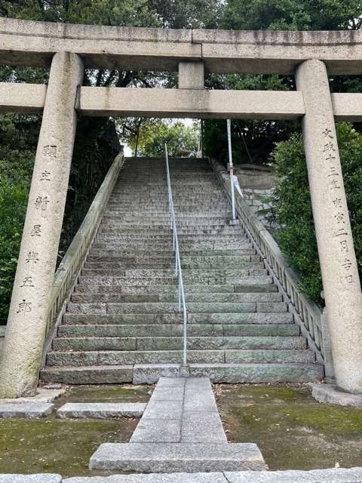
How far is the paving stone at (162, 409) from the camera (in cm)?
363.7
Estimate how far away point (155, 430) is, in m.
3.062
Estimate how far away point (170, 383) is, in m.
4.785
